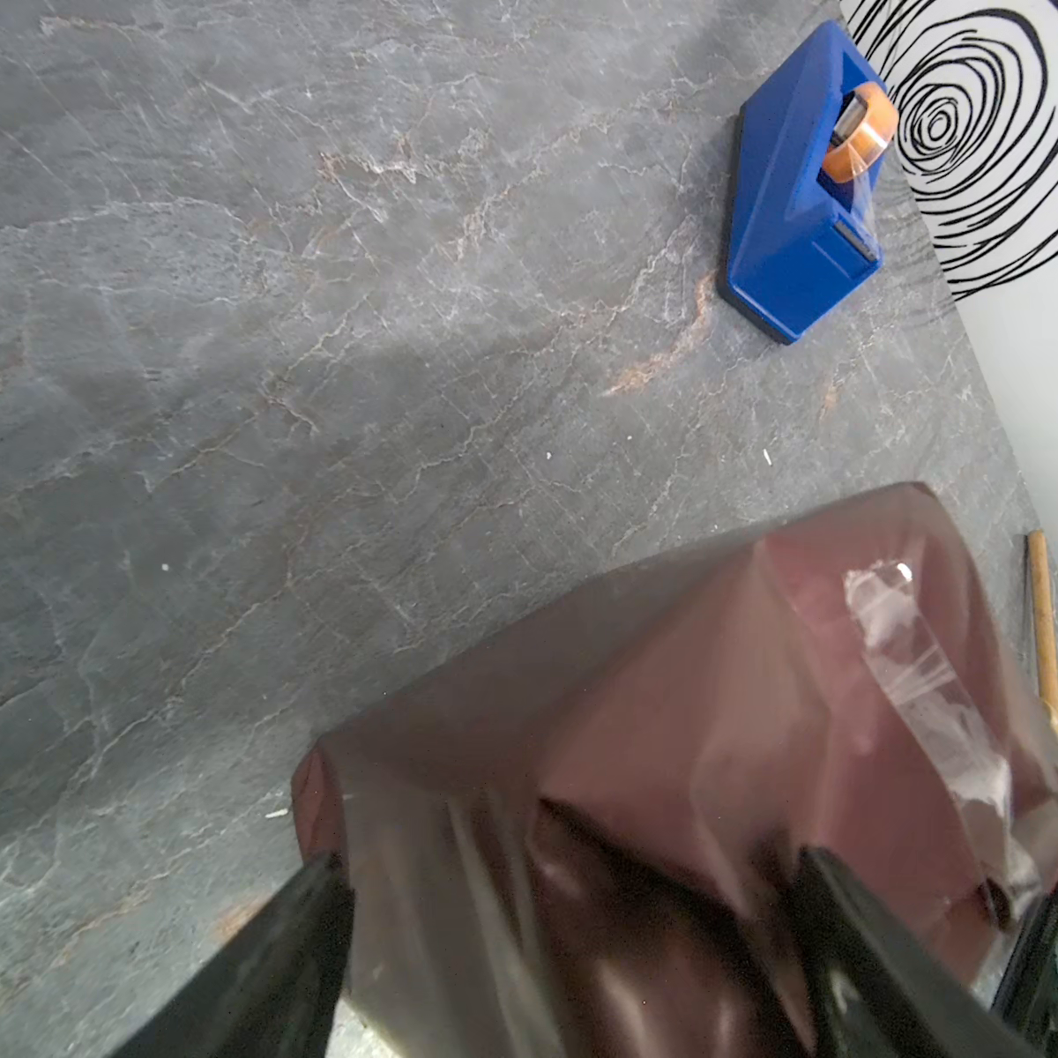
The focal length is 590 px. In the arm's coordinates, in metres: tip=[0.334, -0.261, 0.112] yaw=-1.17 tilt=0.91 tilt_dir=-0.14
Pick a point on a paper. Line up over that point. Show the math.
Paper: at (695, 696)
Where the gripper would land: (573, 870)
Error right in the image: about 0.012 m
Error up in the image: about 0.025 m
Image right, in the arm's axes = (cos(yaw), sin(yaw)) = (cos(-1.17), sin(-1.17)) = (0.390, -0.921)
Image up, in the arm's axes = (-sin(yaw), cos(yaw)) = (0.921, 0.390)
Move = error right * image right + error up * image up = 0.012 * (0.390, -0.921) + 0.025 * (0.921, 0.390) = (0.028, -0.001) m
Goal = tip + move = (0.334, -0.261) + (0.028, -0.001) = (0.362, -0.262) m
Length of the move = sqrt(0.028^2 + (-0.001)^2) = 0.028 m
Lined up before the move (within 0.02 m)? 0.028 >= 0.02, so no
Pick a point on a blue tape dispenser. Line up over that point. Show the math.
Blue tape dispenser: at (797, 182)
Where the gripper would land: (573, 870)
Error right in the image: about 0.180 m
Error up in the image: about 0.273 m
Image right, in the arm's axes = (cos(yaw), sin(yaw)) = (cos(-1.17), sin(-1.17)) = (0.390, -0.921)
Image up, in the arm's axes = (-sin(yaw), cos(yaw)) = (0.921, 0.390)
Move = error right * image right + error up * image up = 0.180 * (0.390, -0.921) + 0.273 * (0.921, 0.390) = (0.322, -0.059) m
Goal = tip + move = (0.334, -0.261) + (0.322, -0.059) = (0.656, -0.320) m
Length of the move = sqrt(0.322^2 + (-0.059)^2) = 0.327 m
Lined up before the move (within 0.02 m)? 0.327 >= 0.02, so no
